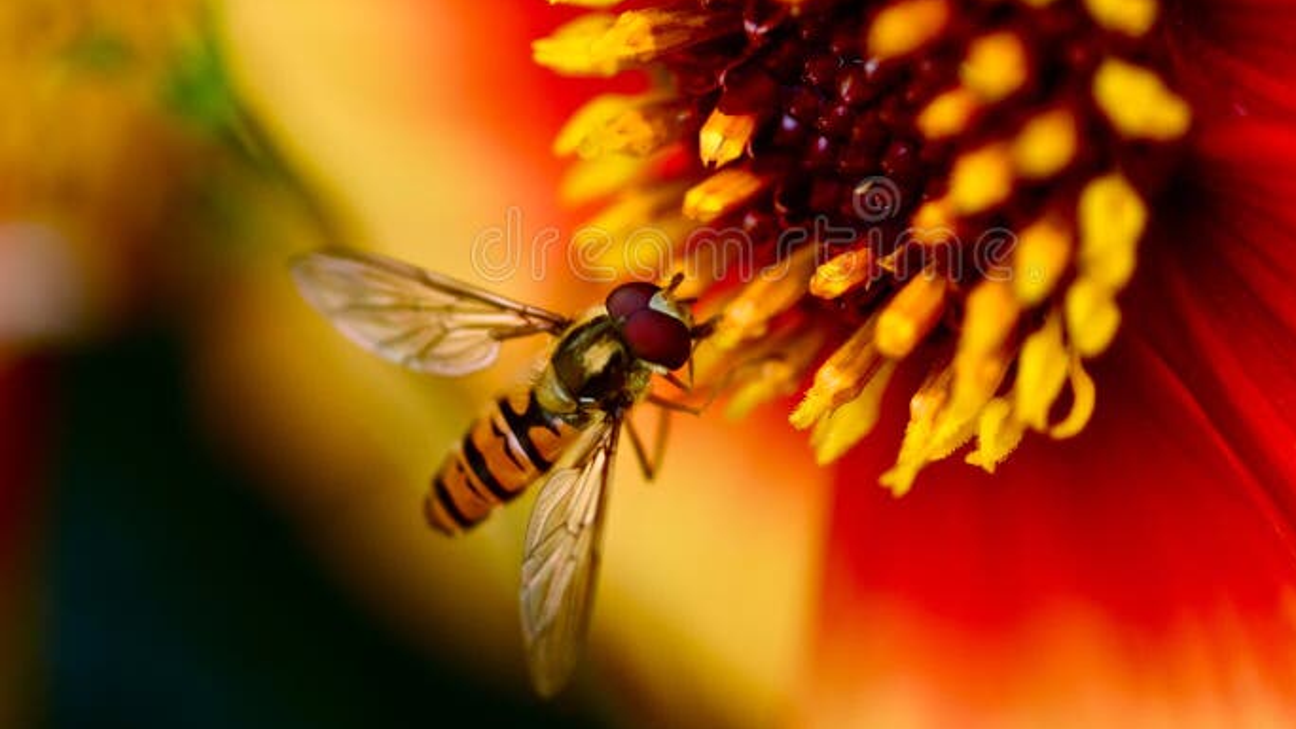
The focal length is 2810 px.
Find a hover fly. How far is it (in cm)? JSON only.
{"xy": [523, 419], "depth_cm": 8.9}
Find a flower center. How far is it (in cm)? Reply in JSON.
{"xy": [882, 103], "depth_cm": 8.0}
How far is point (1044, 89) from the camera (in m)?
0.079
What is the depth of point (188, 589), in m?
0.116
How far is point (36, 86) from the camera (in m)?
0.116
